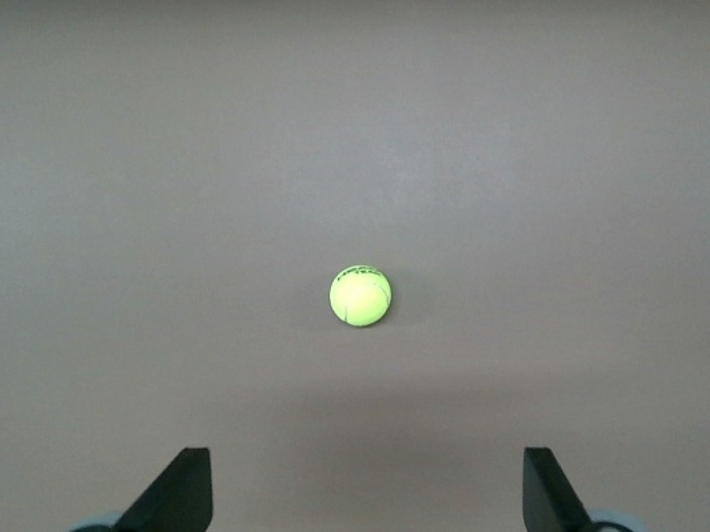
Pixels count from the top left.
teleop check: sideways distance from claw to the ball at (361, 296)? That's 33 millimetres left.
Estimate the camera's range to the ball at (361, 296). 560 millimetres or so.
